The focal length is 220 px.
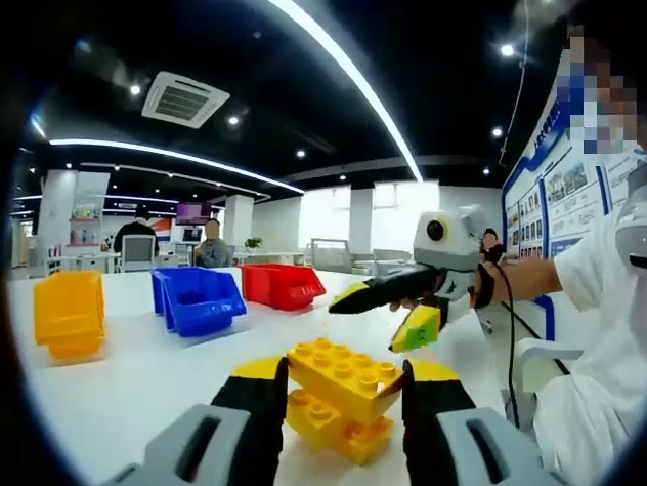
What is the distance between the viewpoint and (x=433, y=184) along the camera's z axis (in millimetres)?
4435

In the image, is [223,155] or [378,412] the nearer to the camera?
[378,412]

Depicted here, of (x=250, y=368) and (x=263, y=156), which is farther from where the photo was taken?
(x=263, y=156)

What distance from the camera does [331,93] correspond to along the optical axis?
7.656 ft

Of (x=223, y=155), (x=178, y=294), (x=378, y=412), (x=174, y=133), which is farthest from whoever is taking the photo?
(x=223, y=155)

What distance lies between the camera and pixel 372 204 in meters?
5.08

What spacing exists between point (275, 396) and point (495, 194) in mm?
5501

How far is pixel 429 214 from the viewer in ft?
0.72

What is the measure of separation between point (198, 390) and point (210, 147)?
4.36 meters

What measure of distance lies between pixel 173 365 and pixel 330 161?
15.577 feet

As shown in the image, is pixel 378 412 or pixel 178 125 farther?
pixel 178 125

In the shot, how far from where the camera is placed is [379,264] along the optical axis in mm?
2257

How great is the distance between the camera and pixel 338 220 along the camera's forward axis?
545.2 cm

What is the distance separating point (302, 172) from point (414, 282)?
5193mm

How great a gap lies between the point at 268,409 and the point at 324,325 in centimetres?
27.9

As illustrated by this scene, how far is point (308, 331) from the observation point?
11.65 inches

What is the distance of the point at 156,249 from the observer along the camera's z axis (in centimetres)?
206.0

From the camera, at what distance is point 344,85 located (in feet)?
7.08

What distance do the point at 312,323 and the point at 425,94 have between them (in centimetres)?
296.1

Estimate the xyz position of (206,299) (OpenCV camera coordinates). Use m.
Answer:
(-0.218, 0.099, 0.347)

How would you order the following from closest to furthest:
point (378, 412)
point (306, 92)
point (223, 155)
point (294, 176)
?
point (378, 412), point (306, 92), point (223, 155), point (294, 176)

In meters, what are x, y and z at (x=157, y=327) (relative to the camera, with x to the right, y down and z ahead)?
(-0.251, 0.116, 0.232)

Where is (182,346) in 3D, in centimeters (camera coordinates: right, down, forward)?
(-17.4, 11.9, 20.0)
